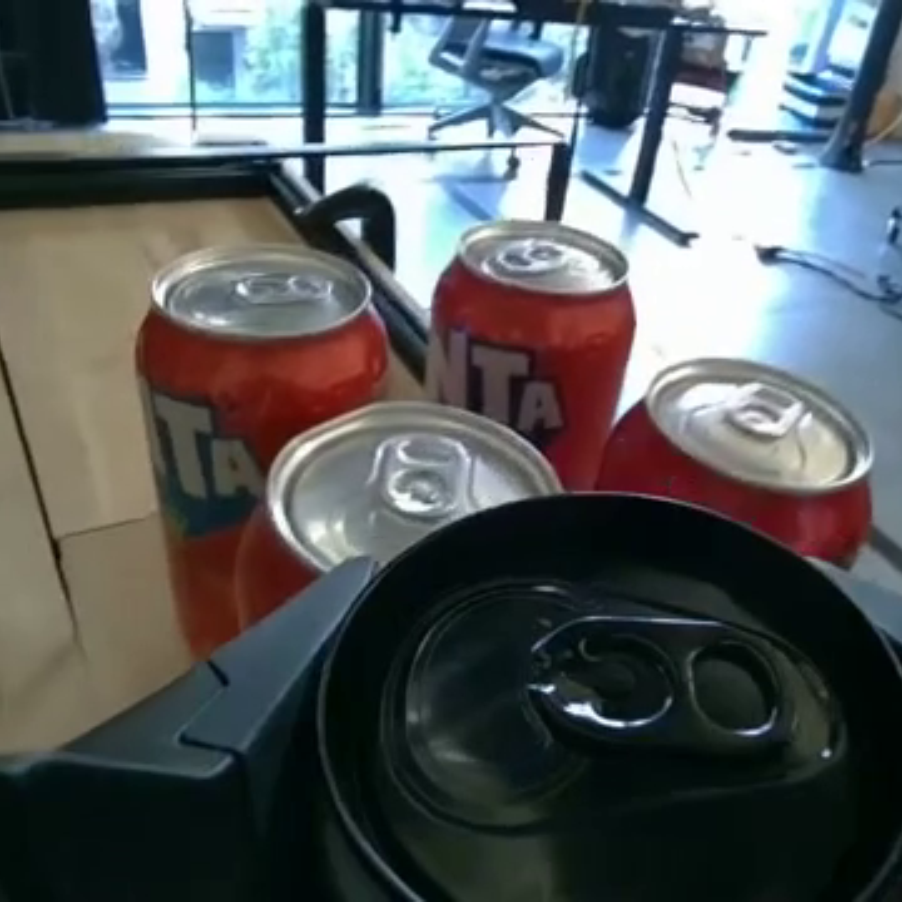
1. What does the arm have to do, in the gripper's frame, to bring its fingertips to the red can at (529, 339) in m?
0.010 m left; 0.004 m up; 0.135 m forward.
